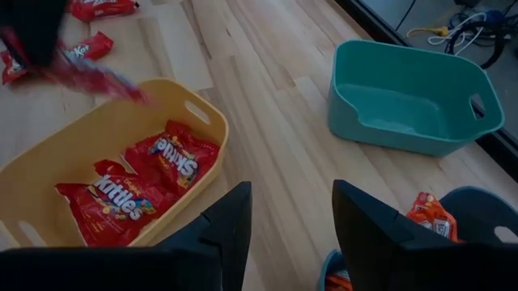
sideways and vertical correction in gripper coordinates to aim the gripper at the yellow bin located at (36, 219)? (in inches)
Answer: 7.1in to the left and 2.5in down.
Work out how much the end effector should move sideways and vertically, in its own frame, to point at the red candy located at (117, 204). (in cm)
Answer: 12.5cm to the left and 6.0cm down.
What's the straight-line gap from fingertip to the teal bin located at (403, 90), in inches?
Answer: About 10.9in.
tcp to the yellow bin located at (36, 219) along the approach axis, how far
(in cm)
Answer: About 6.9cm.
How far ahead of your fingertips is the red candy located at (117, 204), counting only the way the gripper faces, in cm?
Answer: About 8.3cm.
